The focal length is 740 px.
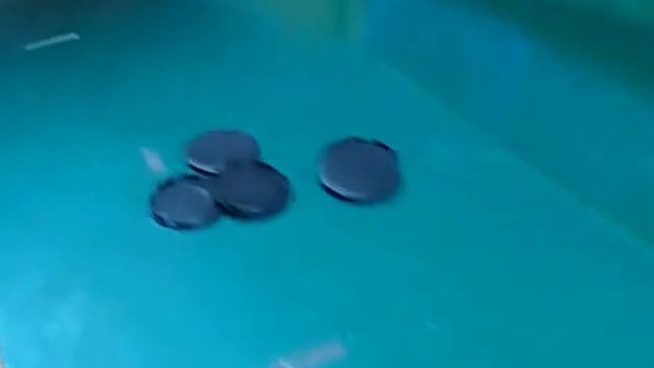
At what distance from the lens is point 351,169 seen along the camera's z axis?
0.501m

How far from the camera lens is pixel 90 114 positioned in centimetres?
61.1

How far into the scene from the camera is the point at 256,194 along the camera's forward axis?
46.6 centimetres

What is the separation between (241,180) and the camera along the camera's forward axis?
1.574 ft

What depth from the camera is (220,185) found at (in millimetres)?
477

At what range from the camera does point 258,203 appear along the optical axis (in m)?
0.457

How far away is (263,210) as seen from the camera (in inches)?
17.93

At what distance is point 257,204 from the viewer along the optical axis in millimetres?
457
